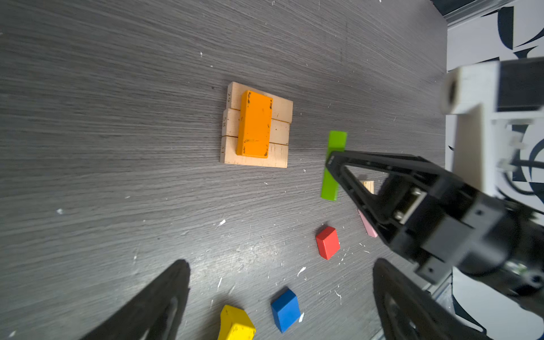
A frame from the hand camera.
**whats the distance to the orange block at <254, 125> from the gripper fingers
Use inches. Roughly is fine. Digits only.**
5

